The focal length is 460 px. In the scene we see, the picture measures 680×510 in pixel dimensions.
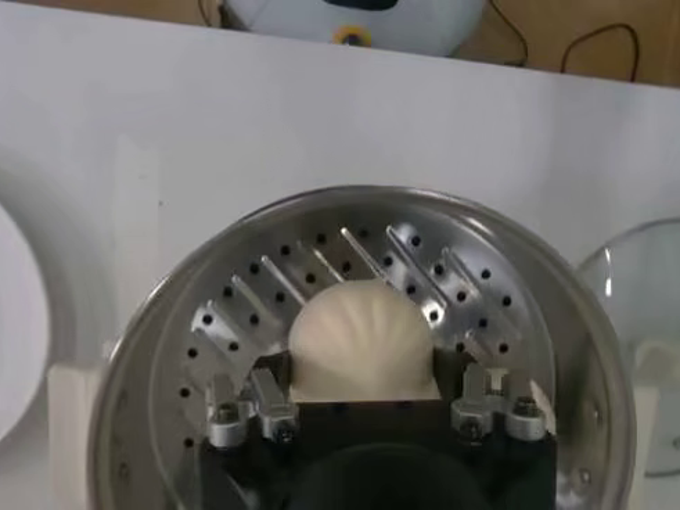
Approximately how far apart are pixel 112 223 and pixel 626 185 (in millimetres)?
514

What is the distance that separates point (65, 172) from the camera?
16.68 inches

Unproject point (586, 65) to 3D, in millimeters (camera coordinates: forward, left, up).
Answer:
(1181, -649, 496)

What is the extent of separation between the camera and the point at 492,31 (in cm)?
114.9

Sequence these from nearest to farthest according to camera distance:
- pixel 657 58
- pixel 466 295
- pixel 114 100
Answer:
pixel 466 295 < pixel 114 100 < pixel 657 58

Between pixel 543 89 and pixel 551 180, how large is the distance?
90 millimetres

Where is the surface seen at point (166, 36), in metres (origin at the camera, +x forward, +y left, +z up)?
(0.416, 0.156, 0.196)

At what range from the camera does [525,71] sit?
440 mm

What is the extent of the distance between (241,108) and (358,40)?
20.72 inches

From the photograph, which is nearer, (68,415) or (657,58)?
(68,415)

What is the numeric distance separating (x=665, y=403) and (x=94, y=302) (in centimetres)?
60.3

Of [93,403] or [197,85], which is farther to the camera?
[197,85]

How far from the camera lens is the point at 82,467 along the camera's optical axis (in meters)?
0.26

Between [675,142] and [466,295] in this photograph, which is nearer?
[466,295]

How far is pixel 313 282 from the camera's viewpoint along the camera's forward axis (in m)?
0.30

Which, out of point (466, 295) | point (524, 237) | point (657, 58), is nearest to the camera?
point (524, 237)

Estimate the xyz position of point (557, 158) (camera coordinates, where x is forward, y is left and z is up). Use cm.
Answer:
(45.5, -22.0, 9.7)

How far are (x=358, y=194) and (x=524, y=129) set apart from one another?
0.29 metres

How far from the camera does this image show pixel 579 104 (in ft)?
1.47

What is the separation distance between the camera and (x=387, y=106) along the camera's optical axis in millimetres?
437

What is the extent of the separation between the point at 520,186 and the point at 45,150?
0.45 meters

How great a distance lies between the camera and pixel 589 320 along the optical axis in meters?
0.24

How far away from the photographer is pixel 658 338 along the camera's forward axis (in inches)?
19.07
